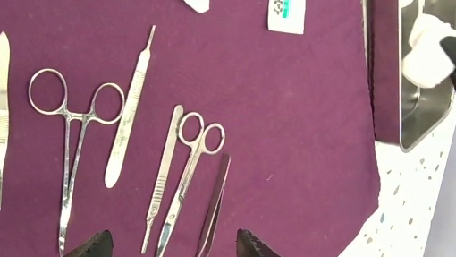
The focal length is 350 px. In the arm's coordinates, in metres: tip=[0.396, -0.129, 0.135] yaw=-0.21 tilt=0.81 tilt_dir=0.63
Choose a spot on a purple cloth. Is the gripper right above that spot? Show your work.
Purple cloth: pixel (289, 98)
Where the gripper would land: (80, 173)
Offset right in the picture: about 0.216 m
Offset up in the picture: about 0.046 m
Picture right, in the arm's axes = (cos(yaw), sin(yaw)) = (cos(-0.21), sin(-0.21)) = (0.978, -0.208)
Picture up, in the arm's axes = (-sin(yaw), cos(yaw)) = (0.208, 0.978)
Move = offset right * picture right + offset up * picture up = 0.216 * (0.978, -0.208) + 0.046 * (0.208, 0.978) = (0.221, 0.000) m
New position = tip + move = (0.396, -0.129) + (0.221, 0.000) = (0.617, -0.129) m
Distance to move = sqrt(0.221^2 + 0.000^2) = 0.221 m
Lined up (within 0.02 m)? 0.221 >= 0.02, so no
